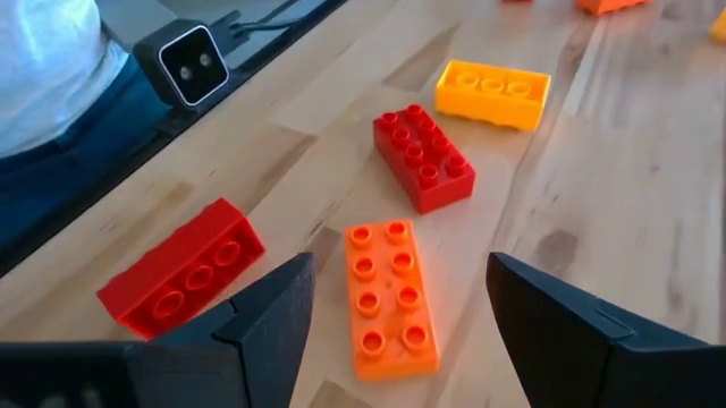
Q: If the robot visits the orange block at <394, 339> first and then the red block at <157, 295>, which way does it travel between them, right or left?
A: Left.
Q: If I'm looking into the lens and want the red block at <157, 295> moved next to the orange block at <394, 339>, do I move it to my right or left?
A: Left.
